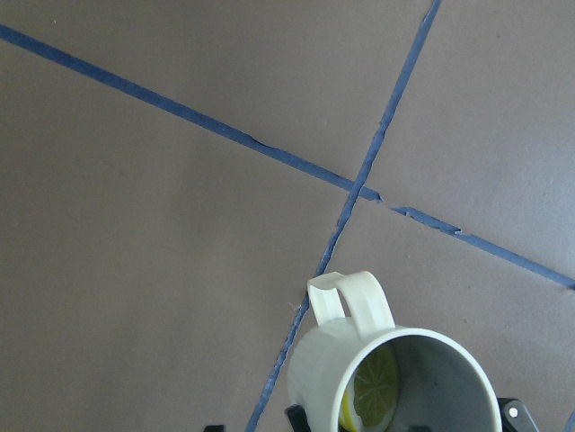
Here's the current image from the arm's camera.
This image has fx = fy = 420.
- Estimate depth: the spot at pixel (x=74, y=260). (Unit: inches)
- Approximately 14.0in
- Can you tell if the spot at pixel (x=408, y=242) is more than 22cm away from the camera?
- Yes
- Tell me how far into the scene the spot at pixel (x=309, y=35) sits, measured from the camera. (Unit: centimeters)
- Approximately 36.0cm
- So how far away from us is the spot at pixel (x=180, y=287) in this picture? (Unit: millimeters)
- Approximately 378mm
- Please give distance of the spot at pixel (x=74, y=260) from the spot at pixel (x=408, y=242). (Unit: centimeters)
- Approximately 31.0cm
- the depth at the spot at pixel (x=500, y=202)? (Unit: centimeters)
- Approximately 43.5cm
